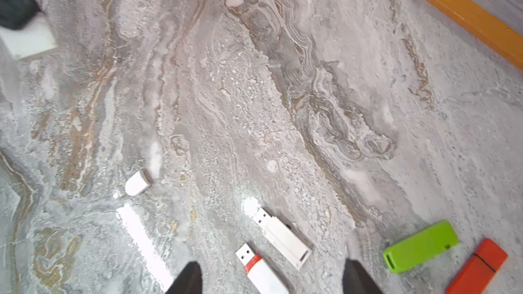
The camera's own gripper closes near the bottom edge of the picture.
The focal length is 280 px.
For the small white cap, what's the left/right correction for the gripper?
Left 10.8 cm
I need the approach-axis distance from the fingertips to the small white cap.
About 6.1 cm
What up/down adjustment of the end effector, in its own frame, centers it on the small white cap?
Up 6.3 cm
